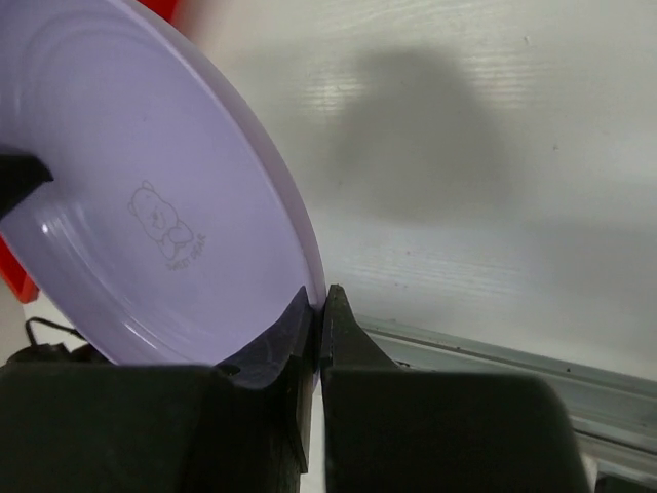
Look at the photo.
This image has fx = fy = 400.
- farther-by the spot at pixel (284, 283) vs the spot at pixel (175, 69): 2.9 cm
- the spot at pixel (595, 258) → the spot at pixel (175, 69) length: 23.8 cm
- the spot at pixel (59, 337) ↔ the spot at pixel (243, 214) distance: 64.2 cm
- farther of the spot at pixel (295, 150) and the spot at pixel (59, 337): The spot at pixel (59, 337)
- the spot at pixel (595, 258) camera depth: 23.3 cm
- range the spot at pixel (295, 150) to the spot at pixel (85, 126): 16.5 cm
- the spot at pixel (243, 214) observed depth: 15.4 cm
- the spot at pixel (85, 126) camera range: 17.3 cm
